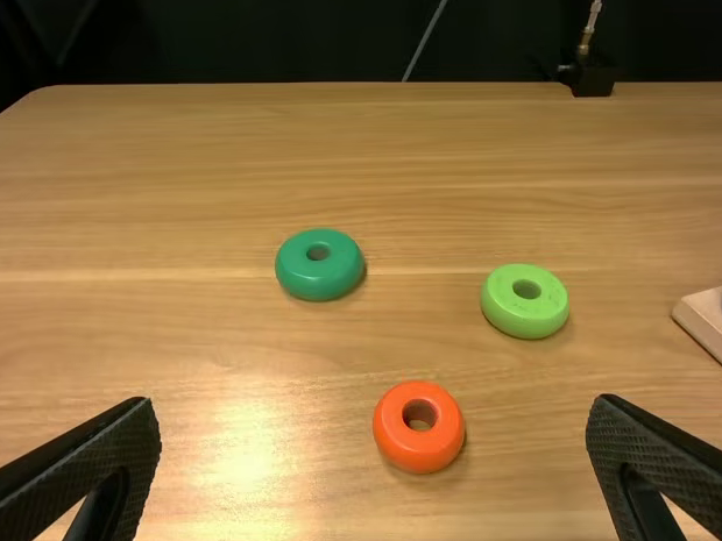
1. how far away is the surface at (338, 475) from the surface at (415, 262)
157 mm
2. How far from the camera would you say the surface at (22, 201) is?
381 mm
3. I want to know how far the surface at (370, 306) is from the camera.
290 mm
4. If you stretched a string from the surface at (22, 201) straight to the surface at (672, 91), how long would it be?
710 mm
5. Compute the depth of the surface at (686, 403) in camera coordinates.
236 mm
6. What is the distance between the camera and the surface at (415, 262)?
321 mm
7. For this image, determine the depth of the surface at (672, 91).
551 mm
